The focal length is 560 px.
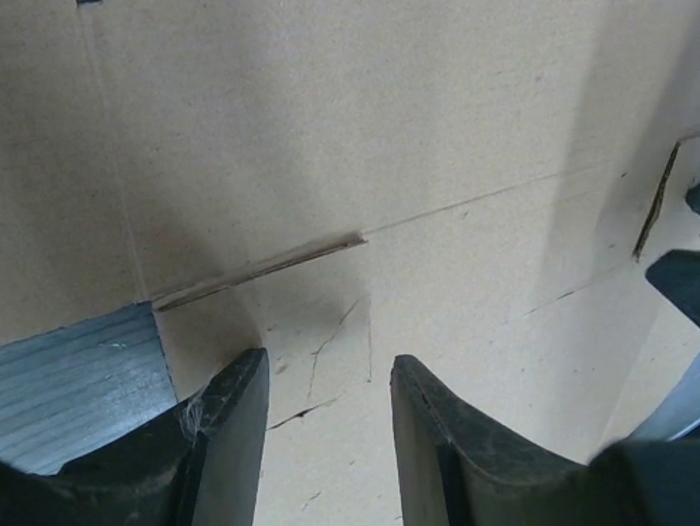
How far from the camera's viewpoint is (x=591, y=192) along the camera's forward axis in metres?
0.200

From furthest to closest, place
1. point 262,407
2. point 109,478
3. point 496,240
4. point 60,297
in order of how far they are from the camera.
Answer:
point 496,240, point 262,407, point 60,297, point 109,478

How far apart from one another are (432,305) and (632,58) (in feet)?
0.318

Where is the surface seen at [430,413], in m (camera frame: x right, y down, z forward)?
(0.014, 0.026, 0.097)

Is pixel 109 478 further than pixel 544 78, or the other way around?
pixel 544 78

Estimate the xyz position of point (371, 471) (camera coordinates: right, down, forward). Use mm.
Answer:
(9, 83, 217)

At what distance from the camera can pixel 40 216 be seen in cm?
10.2

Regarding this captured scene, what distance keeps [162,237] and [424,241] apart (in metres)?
0.077

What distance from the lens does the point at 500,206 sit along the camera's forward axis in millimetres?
176

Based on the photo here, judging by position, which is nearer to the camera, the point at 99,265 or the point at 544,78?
the point at 99,265

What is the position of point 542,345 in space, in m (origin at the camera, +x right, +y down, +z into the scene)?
(0.083, 0.036, 0.240)

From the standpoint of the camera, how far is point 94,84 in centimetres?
9.7

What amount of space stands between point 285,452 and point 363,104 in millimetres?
114

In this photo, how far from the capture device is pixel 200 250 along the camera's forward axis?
125 mm

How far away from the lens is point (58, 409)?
12.5cm

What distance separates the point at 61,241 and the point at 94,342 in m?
0.027

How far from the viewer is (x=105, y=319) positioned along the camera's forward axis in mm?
120

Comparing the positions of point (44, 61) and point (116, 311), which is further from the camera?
point (116, 311)

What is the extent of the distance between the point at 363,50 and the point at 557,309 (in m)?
0.152

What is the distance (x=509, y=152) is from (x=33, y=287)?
0.129 metres

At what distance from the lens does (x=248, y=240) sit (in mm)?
131

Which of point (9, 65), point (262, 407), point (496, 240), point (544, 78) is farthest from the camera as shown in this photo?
point (496, 240)

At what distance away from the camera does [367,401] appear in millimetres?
191
